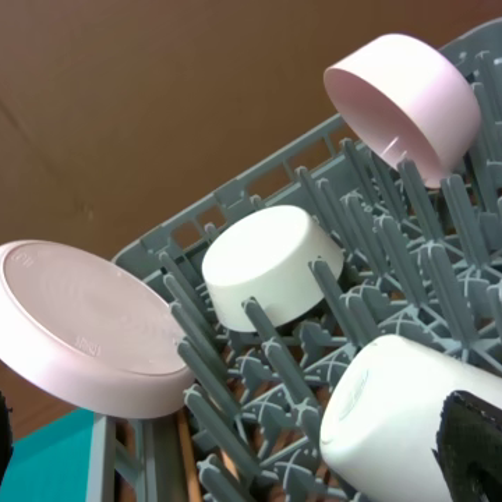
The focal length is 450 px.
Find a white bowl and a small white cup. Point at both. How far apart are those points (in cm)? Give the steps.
White bowl: at (257, 258), depth ≈ 34.6 cm
Small white cup: at (399, 91), depth ≈ 27.8 cm
Difference across the image ≈ 13.4 cm
Depth difference = 34.6 − 27.8 = 6.8 cm
Total distance = √(difference across the image² + depth difference²) = √(13.4² + 6.8²) = 15.0 cm
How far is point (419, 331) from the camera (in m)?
0.298
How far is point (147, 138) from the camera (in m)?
0.578
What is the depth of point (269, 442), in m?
0.298
